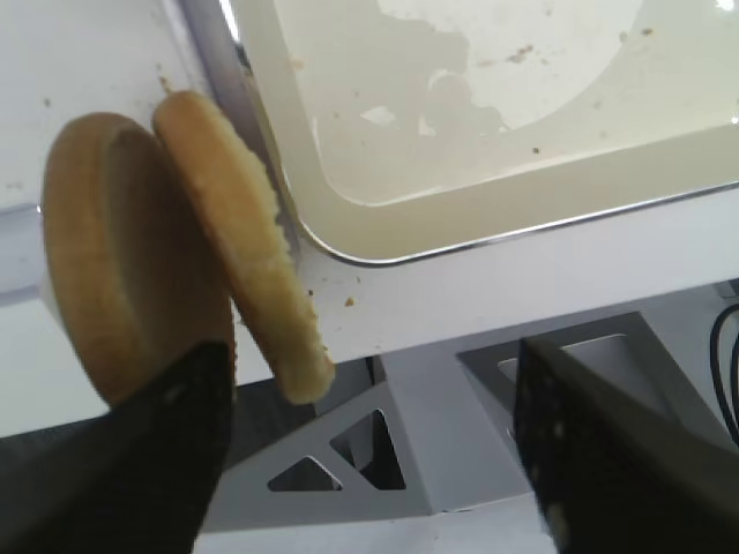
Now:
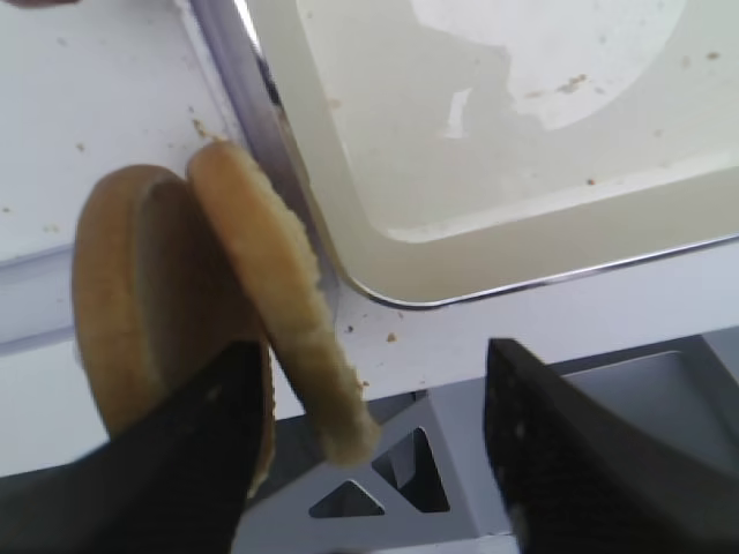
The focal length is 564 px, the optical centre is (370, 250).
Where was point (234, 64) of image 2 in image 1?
[200, 23]
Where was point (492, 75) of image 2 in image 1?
[446, 44]
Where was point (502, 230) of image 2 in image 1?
[455, 195]
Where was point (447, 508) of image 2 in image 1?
[403, 486]
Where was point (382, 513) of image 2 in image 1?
[340, 488]
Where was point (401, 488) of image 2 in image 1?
[359, 469]
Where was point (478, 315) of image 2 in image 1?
[432, 280]
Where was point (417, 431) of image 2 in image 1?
[375, 412]
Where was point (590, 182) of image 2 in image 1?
[536, 151]
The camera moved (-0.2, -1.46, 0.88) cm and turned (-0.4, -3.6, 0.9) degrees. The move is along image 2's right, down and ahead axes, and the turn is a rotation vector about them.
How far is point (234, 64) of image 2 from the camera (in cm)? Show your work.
Same point in image 1: (200, 23)
Lens distortion: small
Without the rotation = (200, 23) rotated by (0.4, 3.6, -0.9) degrees = (234, 25)
Parallax in y = 25 − 64 = -39 px
Pixels from centre = 25 − 250 = -225 px
Depth = (focal length × move down − pixels from centre × move ahead) / parallax = (564 × (-1.46) − (-225) × 0.88) / (-39) = (-823.44 − (-198)) / (-39) = -625.44 / (-39) = 16.0 cm
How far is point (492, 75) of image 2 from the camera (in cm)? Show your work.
Same point in image 1: (446, 44)
Lens distortion: small
Without the rotation = (446, 44) rotated by (0.4, 3.6, -0.9) degrees = (479, 36)
Parallax in y = 36 − 75 = -39 px
Pixels from centre = 36 − 250 = -214 px
Depth = (focal length × move down − pixels from centre × move ahead) / parallax = (564 × (-1.46) − (-214) × 0.88) / (-39) = (-823.44 − (-188.32)) / (-39) = -635.12 / (-39) = 16.3 cm
